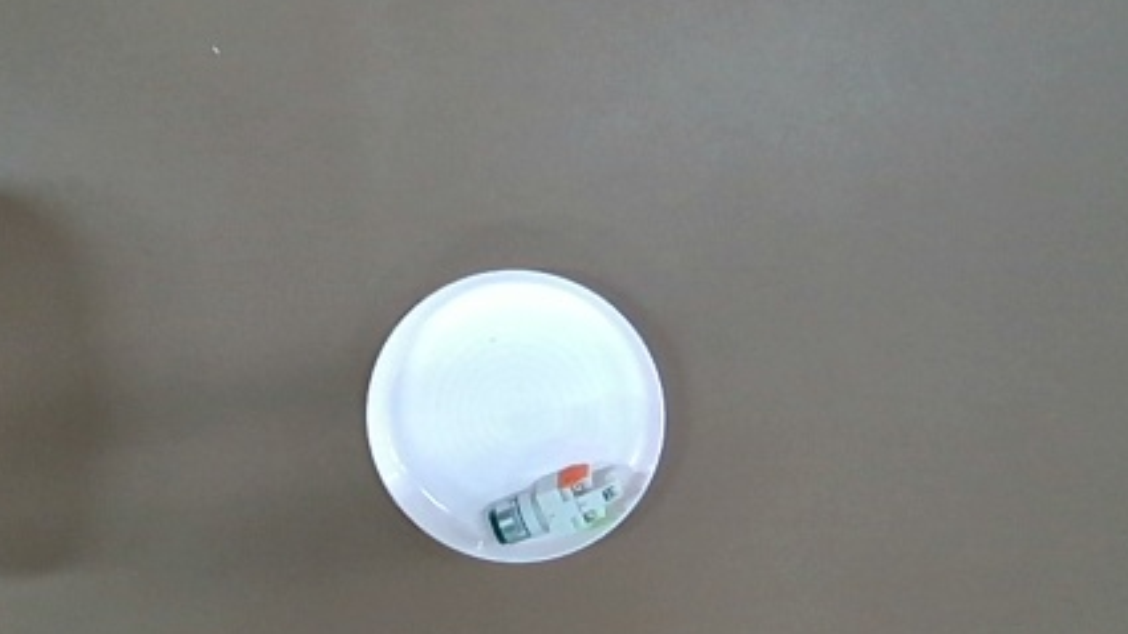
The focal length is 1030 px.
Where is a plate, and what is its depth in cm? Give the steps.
Position in the image: (513, 378)
Endpoints: (367, 416), (664, 416)
Size in the image = 664 - 367 = 297 px
Actual size: about 18.5 cm
Distance = focal length * actual size / size in the image = 1030 * 18.5 / 297 = 64.2 cm
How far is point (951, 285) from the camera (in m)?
0.63
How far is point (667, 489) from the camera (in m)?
0.66
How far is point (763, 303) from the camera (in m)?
0.64
